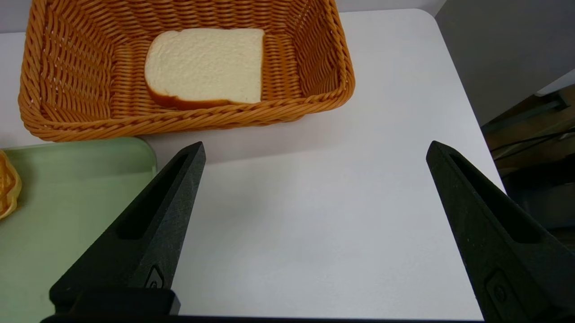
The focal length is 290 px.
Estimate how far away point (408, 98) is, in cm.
38.7
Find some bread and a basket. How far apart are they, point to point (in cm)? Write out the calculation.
Bread: pixel (202, 70), depth ≈ 32.7 cm
Basket: pixel (84, 101), depth ≈ 30.0 cm
Gap in the image plane ≈ 12.2 cm
Depth gap = 32.7 − 30.0 = 2.7 cm
Total distance = √(gap in the image plane² + depth gap²) = √(12.2² + 2.7²) = 12.5 cm
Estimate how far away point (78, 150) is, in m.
0.32
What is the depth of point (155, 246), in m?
0.07
